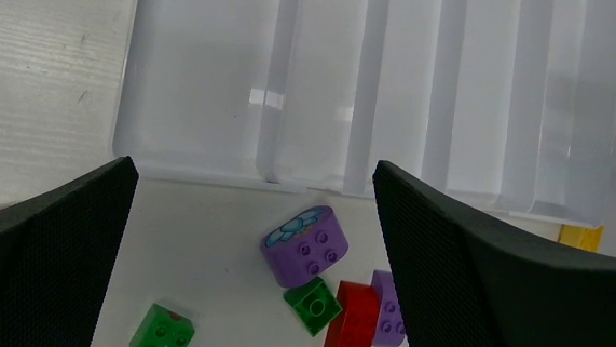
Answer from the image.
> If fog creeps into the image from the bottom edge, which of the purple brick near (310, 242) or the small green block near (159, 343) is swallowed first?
The small green block.
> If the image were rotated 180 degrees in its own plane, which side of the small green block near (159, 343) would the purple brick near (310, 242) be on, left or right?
Left.
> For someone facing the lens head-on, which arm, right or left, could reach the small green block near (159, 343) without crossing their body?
Right.
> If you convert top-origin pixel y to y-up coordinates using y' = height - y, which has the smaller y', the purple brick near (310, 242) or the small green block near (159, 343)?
The small green block.
